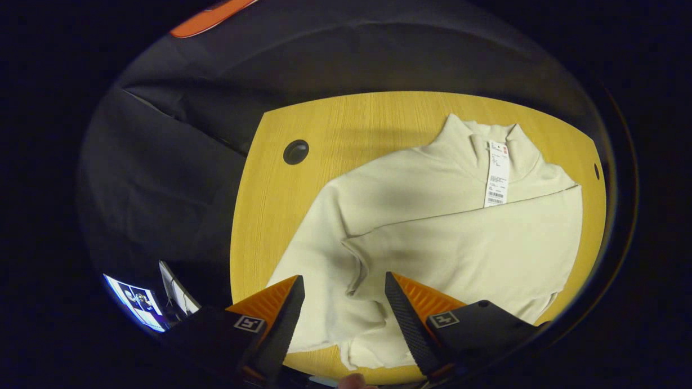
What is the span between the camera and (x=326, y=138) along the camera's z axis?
30.7 cm

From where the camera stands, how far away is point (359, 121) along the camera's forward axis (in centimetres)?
29.7

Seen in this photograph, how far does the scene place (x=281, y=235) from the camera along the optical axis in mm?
284

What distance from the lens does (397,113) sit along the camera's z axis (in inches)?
11.01

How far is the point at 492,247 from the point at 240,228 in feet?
1.442

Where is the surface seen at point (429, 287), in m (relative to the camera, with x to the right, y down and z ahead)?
(0.061, 0.077, 0.104)

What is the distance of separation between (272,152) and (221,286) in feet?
3.103

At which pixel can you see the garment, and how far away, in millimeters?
[432, 236], 203 millimeters

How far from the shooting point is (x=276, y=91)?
319 millimetres

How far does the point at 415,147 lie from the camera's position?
0.246 meters

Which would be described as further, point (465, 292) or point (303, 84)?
point (303, 84)

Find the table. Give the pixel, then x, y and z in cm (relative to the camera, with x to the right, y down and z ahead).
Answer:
[275, 214], at (-12.6, 4.0, 29.8)

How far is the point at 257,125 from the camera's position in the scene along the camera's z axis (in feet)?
1.508

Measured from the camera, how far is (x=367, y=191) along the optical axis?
243 millimetres

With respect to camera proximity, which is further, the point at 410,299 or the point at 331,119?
the point at 331,119

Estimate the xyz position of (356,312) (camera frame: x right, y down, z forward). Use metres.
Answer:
(0.016, 0.200, 0.213)

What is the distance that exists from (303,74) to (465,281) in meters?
0.472

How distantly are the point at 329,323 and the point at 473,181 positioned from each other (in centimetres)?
33.6

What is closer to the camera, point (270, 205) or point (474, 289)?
point (474, 289)

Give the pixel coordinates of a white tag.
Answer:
(497, 175)
